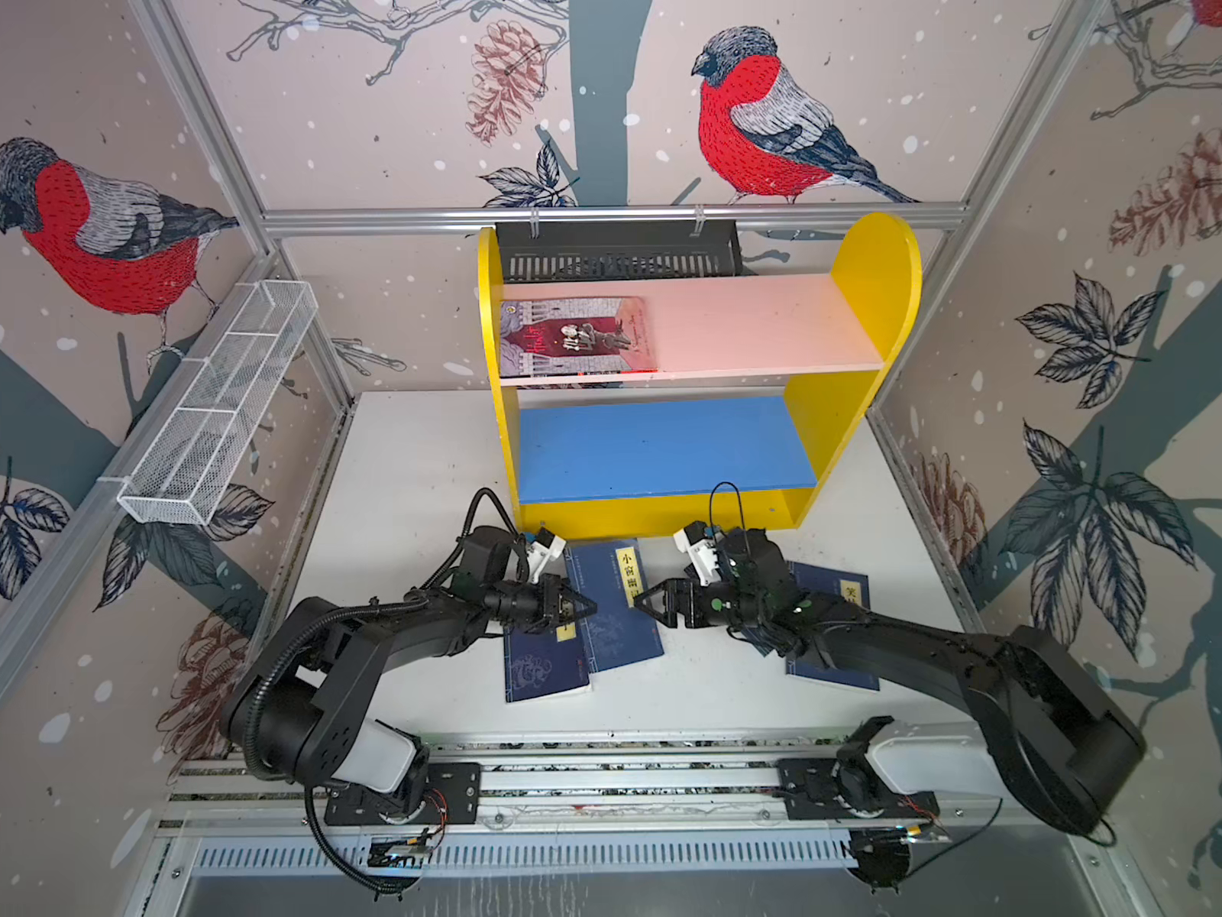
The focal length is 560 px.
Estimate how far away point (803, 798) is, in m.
0.730
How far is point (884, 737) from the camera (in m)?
0.638
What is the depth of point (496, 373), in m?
0.676
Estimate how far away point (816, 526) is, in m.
1.023
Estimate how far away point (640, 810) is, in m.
0.734
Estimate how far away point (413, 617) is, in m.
0.578
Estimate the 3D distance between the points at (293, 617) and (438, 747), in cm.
43.6
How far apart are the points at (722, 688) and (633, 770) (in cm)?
17.5
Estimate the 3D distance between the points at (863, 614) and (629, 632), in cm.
34.9
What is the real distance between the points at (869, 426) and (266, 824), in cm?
124.6
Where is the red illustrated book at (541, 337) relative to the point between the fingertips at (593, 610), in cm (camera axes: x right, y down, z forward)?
-7.1, -38.9, -11.8
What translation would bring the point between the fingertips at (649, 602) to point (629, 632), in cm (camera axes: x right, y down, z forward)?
-3.0, 4.5, 0.1
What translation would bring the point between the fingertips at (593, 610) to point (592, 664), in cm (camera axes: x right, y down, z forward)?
-0.3, 6.4, -4.3
